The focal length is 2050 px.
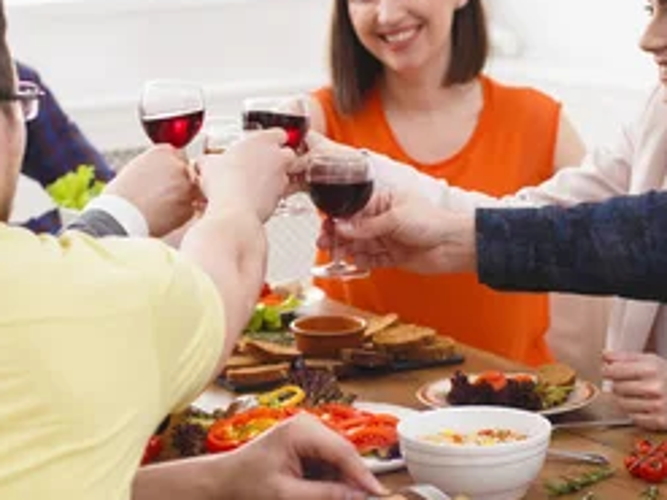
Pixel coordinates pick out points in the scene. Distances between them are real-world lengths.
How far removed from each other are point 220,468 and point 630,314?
4.09ft

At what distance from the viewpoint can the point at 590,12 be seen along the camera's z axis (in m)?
5.68

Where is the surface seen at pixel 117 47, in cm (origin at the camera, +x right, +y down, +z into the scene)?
(-60, -56, 563)

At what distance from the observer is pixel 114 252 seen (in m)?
1.89

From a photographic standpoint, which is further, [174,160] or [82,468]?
[174,160]

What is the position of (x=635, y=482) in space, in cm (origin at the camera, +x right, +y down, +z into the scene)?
(36, 28, 248)

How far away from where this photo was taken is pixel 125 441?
1840 millimetres

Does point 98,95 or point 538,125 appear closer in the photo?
point 538,125

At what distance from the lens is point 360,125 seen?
3998 mm

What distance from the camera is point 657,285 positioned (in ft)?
9.80

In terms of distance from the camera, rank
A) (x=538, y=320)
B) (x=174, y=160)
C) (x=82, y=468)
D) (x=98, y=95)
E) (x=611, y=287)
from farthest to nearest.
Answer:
(x=98, y=95) → (x=538, y=320) → (x=611, y=287) → (x=174, y=160) → (x=82, y=468)

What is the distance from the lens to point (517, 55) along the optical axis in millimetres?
5928

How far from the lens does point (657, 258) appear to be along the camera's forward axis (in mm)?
2977

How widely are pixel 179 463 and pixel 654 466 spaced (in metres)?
0.59

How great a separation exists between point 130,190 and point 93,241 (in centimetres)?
56

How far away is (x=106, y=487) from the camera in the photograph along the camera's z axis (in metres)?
1.82

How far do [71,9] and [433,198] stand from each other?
2263 millimetres

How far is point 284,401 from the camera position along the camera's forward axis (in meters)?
2.79

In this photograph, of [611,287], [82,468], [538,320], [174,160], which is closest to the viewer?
[82,468]

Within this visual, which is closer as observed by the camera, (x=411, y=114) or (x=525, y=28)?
(x=411, y=114)

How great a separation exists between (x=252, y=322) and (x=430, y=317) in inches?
21.9

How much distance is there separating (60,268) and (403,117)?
7.45 ft

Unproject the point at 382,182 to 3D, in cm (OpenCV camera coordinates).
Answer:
(8, -11, 340)
